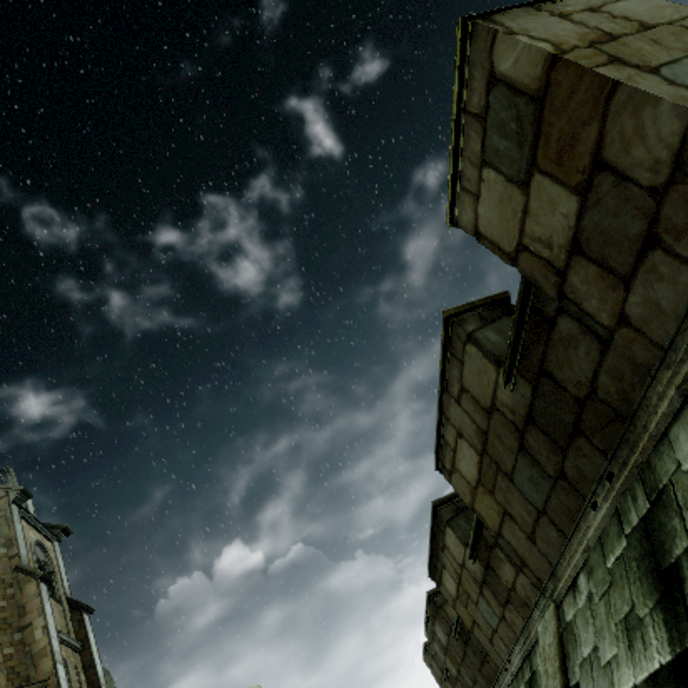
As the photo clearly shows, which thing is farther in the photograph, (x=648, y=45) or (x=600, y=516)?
(x=600, y=516)

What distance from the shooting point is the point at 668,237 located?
230 centimetres

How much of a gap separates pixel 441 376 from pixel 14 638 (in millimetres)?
24779

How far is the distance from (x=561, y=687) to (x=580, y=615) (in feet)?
2.55

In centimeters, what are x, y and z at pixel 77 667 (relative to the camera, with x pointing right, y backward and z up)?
(-1129, -2537, -1404)

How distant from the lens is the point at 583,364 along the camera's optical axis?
10.7 ft

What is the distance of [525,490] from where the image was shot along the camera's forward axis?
15.5 ft

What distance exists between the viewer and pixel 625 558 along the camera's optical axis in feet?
10.1

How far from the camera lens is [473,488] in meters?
5.77

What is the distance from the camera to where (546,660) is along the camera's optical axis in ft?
15.6

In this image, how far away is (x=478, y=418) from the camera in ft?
16.1

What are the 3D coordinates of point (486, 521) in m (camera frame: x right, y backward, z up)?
(1.63, -5.84, -1.98)

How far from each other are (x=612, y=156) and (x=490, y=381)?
236cm

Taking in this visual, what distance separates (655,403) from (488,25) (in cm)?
223

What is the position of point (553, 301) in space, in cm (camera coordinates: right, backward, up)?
(136, -326, 28)

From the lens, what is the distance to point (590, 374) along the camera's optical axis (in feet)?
10.7

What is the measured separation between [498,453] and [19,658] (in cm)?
2462

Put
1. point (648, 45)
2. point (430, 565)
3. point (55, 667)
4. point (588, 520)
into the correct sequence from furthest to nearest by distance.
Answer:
point (55, 667) > point (430, 565) > point (588, 520) > point (648, 45)

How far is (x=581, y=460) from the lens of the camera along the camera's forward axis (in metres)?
3.72

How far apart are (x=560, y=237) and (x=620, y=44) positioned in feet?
3.32

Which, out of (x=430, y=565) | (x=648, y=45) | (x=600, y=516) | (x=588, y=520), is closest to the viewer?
(x=648, y=45)

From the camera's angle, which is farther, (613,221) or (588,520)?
(588,520)

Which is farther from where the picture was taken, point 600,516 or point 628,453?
point 600,516
